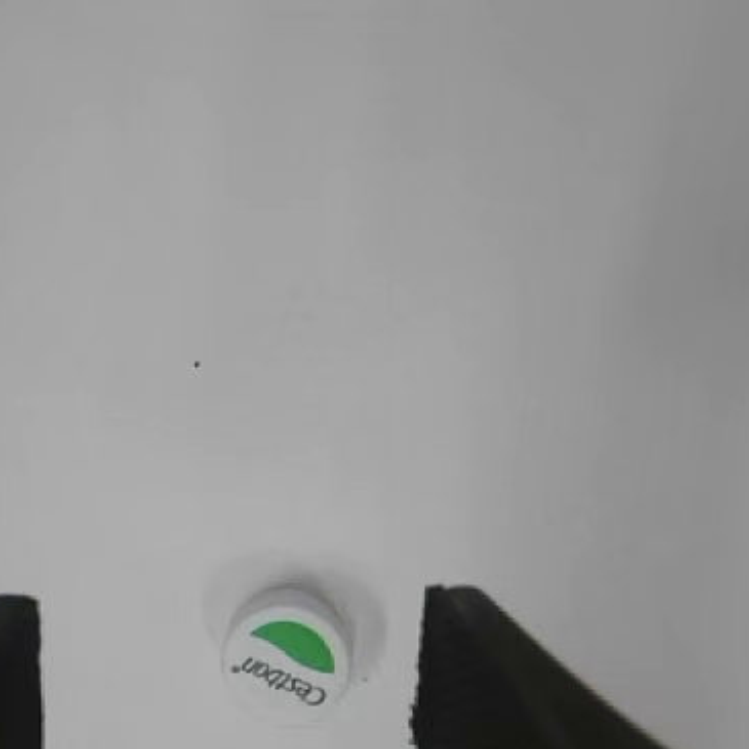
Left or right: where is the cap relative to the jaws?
right

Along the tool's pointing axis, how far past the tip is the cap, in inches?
3.8 in

